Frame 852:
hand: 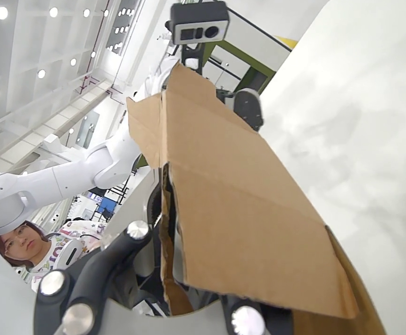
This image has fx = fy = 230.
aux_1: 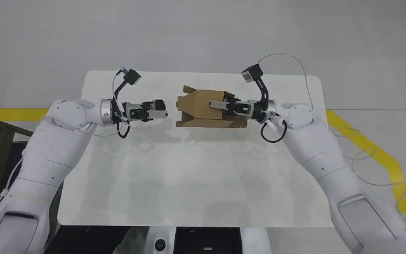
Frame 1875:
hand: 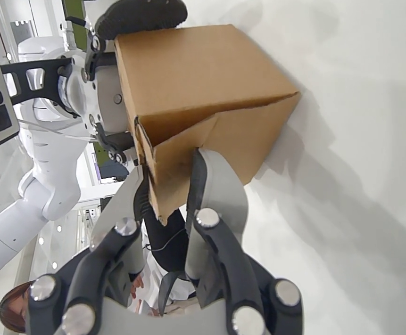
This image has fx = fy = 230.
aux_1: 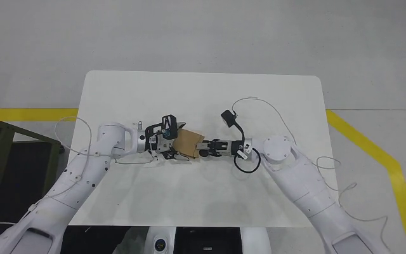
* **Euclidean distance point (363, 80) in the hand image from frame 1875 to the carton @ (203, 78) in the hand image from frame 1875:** 6.5 cm
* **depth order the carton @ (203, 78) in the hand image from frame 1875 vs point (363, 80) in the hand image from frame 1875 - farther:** the carton @ (203, 78) in the hand image from frame 1875
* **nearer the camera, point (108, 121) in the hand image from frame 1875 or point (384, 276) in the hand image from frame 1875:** point (384, 276) in the hand image from frame 1875
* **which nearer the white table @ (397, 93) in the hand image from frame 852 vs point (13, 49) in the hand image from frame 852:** the white table @ (397, 93) in the hand image from frame 852
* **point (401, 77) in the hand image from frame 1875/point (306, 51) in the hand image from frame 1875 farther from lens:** point (306, 51) in the hand image from frame 1875
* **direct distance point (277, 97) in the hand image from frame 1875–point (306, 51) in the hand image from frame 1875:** 2.4 cm
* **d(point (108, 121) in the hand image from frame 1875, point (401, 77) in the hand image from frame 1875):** 17.2 cm
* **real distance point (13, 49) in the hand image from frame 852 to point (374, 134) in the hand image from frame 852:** 524.4 cm
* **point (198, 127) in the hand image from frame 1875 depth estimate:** 10.1 cm
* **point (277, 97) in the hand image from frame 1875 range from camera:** 10.8 cm
